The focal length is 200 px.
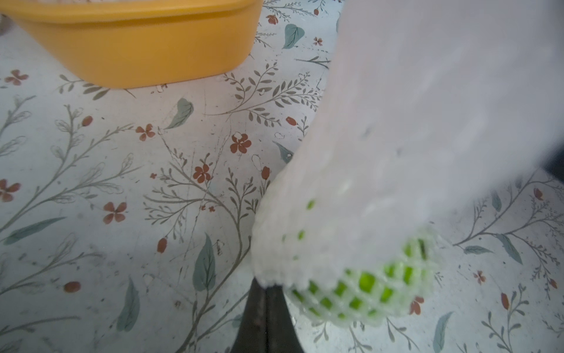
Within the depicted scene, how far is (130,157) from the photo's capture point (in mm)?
133

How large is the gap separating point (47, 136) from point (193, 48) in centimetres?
10.9

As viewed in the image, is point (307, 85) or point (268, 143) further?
point (307, 85)

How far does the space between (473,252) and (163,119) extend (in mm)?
261

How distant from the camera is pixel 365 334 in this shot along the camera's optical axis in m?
0.129

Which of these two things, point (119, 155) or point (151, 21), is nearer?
point (151, 21)

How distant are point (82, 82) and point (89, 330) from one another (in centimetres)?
14.9

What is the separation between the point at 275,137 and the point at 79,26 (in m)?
0.120

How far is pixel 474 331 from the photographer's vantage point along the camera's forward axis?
14.2cm

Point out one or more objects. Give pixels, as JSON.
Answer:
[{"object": "fruit", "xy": [366, 284]}]

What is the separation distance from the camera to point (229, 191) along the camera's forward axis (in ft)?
0.453

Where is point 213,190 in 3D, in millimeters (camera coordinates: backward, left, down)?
(-136, 38, 10)

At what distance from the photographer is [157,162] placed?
13.5 cm

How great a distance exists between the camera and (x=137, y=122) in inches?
5.50

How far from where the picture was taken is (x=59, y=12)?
0.086 metres

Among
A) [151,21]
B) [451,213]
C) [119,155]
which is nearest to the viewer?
[151,21]

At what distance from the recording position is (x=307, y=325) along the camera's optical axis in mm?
124

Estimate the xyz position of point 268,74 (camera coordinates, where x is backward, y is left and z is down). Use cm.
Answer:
(-17.0, 0.0, -8.0)
